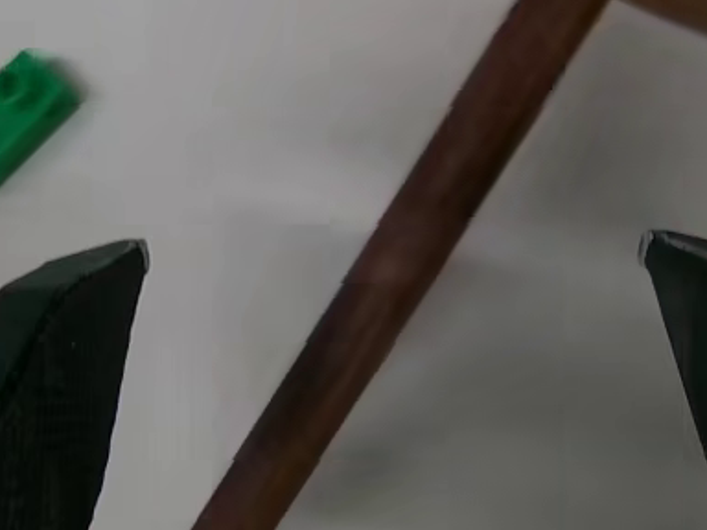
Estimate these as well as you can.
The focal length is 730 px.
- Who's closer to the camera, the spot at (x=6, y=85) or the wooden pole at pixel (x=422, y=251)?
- The wooden pole at pixel (x=422, y=251)
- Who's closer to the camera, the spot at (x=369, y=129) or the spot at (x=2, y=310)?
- The spot at (x=2, y=310)
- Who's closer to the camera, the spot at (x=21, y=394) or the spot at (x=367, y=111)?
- The spot at (x=21, y=394)
